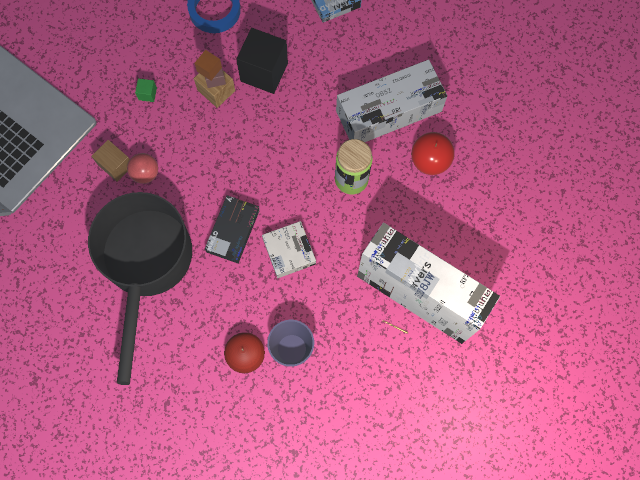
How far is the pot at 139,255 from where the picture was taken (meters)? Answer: I'd say 1.49 m.
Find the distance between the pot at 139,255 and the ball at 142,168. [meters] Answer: approx 0.16 m
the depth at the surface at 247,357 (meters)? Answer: Looks like 1.38 m.
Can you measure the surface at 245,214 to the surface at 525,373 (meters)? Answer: Just about 0.58 m.
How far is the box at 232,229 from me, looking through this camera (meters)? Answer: Somewhere near 1.48 m.
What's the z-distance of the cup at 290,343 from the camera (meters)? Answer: Around 1.45 m.
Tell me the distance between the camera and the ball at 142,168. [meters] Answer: Somewhere near 1.48 m.
